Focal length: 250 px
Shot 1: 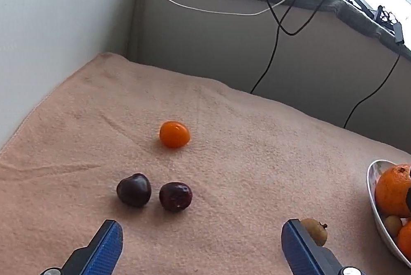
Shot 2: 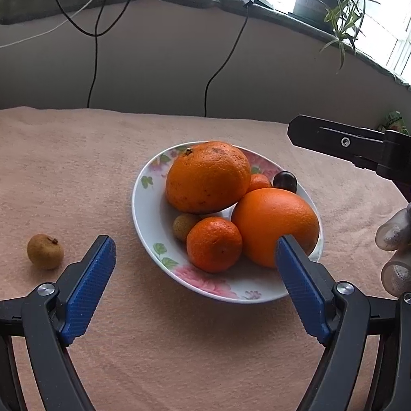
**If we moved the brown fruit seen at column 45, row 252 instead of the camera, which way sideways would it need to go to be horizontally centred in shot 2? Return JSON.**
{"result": "right"}

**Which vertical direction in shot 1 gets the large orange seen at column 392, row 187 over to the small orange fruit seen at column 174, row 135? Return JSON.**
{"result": "up"}

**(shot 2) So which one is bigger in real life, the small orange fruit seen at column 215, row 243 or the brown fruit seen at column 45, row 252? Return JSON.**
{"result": "small orange fruit"}

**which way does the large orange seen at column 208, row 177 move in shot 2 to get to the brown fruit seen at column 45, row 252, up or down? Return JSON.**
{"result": "down"}

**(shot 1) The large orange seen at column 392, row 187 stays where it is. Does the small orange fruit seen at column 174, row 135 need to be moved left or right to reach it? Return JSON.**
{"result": "right"}

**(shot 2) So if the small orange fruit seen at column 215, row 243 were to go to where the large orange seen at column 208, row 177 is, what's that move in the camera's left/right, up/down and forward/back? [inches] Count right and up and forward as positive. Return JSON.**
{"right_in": -0.2, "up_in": 1.8, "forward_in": 0.8}

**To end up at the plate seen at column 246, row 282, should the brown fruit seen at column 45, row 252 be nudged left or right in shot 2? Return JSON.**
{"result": "right"}

